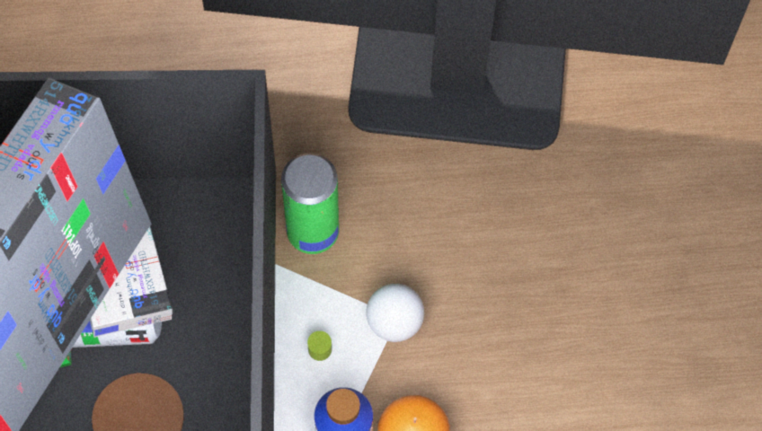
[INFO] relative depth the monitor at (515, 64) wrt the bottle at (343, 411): 0.26 m.
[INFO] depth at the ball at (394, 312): 1.63 m.
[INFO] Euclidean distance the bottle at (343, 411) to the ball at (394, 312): 0.14 m.
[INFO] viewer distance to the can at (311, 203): 1.59 m.
